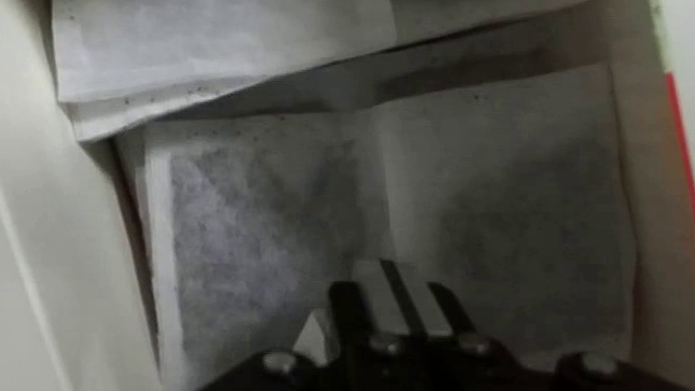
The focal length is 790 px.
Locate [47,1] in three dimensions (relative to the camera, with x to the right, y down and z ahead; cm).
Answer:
(-7.6, -4.9, 19.5)

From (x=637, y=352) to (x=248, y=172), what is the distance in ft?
0.35

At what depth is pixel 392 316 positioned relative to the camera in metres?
0.14

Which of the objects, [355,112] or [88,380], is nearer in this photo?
[88,380]

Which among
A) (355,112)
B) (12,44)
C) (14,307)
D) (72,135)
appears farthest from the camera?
(355,112)

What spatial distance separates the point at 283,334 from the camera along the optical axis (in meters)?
0.20

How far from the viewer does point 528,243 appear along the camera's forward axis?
0.20 metres

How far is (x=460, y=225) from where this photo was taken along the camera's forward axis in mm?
203

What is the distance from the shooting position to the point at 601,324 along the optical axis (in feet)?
0.66

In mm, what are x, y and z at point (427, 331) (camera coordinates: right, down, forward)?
(14, 24, 139)

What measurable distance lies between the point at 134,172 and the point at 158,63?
38mm

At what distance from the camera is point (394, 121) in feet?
0.67

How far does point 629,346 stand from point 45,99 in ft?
0.50

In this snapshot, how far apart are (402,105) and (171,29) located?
0.06 meters

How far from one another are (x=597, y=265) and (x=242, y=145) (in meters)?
0.09

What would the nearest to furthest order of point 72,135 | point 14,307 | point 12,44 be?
point 14,307 < point 12,44 < point 72,135

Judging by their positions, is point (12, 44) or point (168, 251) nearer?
point (12, 44)

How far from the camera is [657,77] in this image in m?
0.14

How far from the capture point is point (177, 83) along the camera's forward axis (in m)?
0.18

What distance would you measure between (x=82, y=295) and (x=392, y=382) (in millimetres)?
82

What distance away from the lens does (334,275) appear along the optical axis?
20.4 centimetres

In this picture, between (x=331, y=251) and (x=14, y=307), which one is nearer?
(x=14, y=307)

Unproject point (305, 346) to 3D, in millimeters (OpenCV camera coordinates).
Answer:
(-11, 38, 195)
